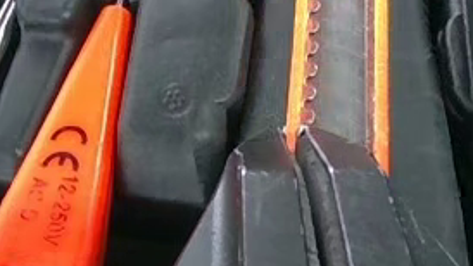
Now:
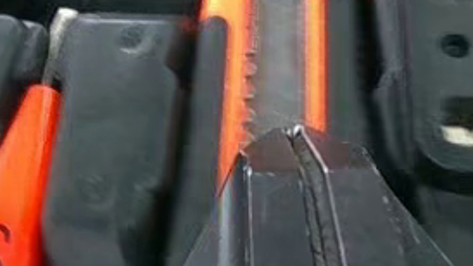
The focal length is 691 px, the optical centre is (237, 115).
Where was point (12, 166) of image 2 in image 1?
[88, 76]
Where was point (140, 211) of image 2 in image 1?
[214, 124]
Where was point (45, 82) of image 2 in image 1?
[120, 1]
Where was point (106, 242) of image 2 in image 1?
[180, 150]
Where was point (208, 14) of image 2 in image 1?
out of view
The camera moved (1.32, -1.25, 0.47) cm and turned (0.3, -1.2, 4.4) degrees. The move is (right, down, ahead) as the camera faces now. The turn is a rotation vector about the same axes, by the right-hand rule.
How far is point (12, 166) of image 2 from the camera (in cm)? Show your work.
Match in image 1: (88, 76)
Lens distortion: small
Corrected for the turn = (88, 76) rotated by (-0.3, 1.2, -4.4) degrees = (101, 91)
Parallax in x = 101 - 12 = 89 px
Pixels from centre = 101 - 237 = -136 px
Depth = (focal length * move right - pixels from centre * move ahead) / parallax = (691 * 1.32 - (-136) * 0.47) / 89 = (912.12 - (-63.92)) / 89 = 976.04 / 89 = 11.0 cm
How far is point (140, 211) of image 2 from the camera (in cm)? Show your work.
Match in image 1: (214, 124)
Lens distortion: small
Corrected for the turn = (214, 124) rotated by (-0.3, 1.2, -4.4) degrees = (229, 129)
Parallax in x = 229 - 140 = 89 px
Pixels from centre = 229 - 237 = -8 px
Depth = (focal length * move right - pixels from centre * move ahead) / parallax = (691 * 1.32 - (-8) * 0.47) / 89 = (912.12 - (-3.76)) / 89 = 915.88 / 89 = 10.3 cm
